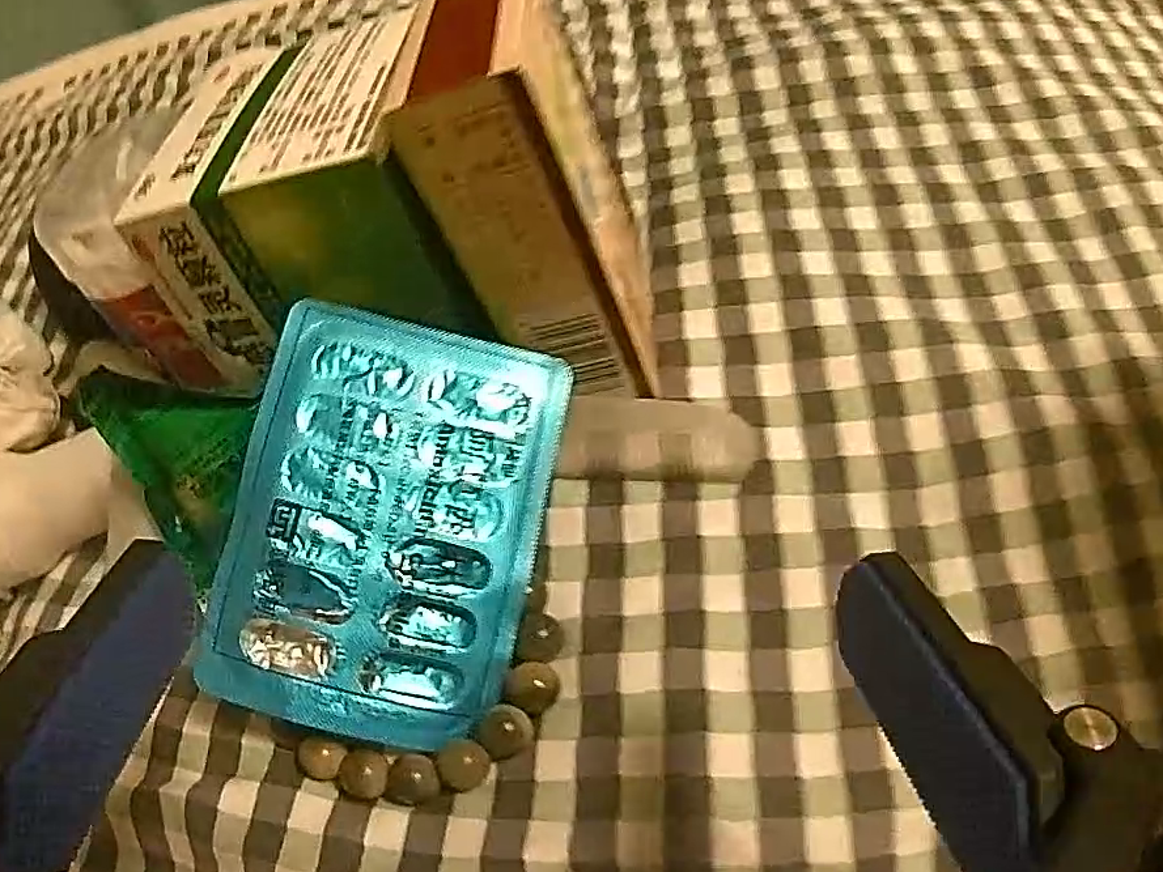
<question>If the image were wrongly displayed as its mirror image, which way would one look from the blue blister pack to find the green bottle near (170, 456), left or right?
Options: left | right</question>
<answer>right</answer>
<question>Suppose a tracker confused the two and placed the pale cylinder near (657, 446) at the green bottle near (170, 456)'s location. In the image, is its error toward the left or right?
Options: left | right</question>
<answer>left</answer>
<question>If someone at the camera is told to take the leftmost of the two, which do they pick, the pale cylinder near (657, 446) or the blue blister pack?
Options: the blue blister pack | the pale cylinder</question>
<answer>the blue blister pack</answer>
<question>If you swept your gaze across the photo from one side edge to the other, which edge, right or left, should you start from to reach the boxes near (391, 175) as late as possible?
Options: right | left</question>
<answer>right</answer>
